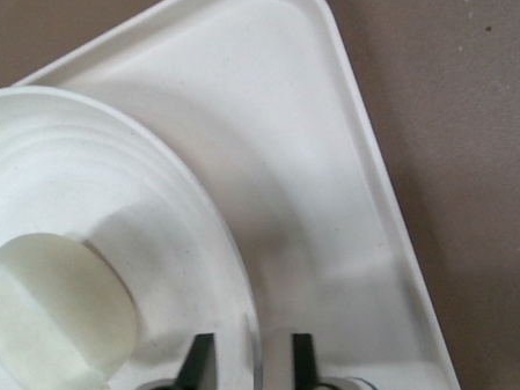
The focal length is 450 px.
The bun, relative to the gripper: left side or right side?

Left.

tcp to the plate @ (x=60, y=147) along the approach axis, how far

Approx. 2.8 cm.

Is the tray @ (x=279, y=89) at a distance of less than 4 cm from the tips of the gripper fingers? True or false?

False.

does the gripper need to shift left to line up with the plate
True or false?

True.

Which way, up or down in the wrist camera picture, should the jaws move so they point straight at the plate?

Up.

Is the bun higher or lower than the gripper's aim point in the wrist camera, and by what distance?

2.0 cm up.

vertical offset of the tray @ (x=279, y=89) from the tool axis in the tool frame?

9.8 cm up.

